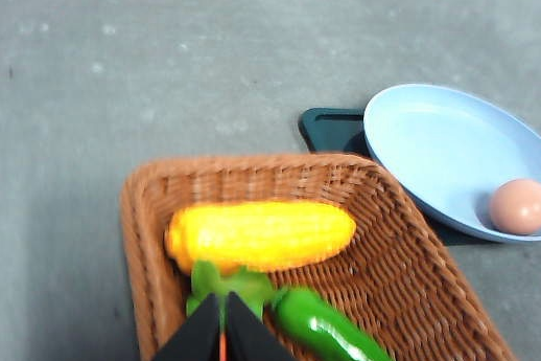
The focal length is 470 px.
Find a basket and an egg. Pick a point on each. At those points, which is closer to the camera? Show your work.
Basket: pixel (397, 281), depth: about 32.2 cm
Egg: pixel (520, 203), depth: about 39.6 cm
Depths: 32.2 < 39.6
Closer to the camera: basket
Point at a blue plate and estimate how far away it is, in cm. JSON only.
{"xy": [448, 143], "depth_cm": 49.2}
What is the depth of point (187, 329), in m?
0.104
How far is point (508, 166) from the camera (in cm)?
48.6
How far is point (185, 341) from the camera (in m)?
0.098
